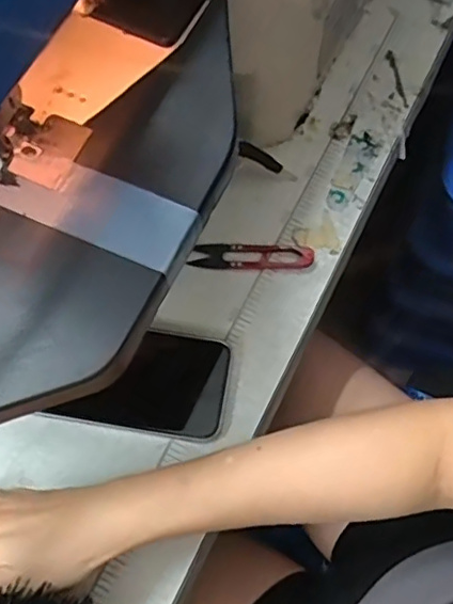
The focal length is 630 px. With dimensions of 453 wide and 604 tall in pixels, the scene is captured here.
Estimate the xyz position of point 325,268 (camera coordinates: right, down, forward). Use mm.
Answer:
(80, -27, 518)

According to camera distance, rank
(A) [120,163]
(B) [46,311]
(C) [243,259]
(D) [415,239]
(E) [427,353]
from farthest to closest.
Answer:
(E) [427,353] → (D) [415,239] → (C) [243,259] → (A) [120,163] → (B) [46,311]

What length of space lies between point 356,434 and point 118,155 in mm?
218

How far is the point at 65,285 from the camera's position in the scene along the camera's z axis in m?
0.32

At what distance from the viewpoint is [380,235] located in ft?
2.63

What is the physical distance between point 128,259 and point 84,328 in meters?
0.04

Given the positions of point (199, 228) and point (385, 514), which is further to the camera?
point (385, 514)

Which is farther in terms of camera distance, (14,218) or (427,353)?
(427,353)

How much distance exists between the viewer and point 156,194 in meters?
0.34

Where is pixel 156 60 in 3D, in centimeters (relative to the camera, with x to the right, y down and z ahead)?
(-4.1, -14.1, 37.2)

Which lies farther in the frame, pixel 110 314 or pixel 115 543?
pixel 115 543

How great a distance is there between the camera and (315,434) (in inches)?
15.58

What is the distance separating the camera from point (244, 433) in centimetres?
47.0

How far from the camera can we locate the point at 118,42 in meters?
0.38

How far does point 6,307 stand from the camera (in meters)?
0.32

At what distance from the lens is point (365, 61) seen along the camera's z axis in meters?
0.59

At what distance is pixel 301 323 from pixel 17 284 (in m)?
0.24

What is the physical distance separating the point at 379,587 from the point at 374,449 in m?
0.13

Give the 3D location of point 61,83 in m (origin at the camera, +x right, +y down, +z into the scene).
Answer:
(-0.095, -0.126, 0.367)

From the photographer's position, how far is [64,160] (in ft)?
1.14

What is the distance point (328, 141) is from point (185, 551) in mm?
358

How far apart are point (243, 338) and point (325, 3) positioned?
25.3 cm

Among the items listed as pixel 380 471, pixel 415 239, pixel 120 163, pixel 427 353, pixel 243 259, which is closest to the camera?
pixel 120 163
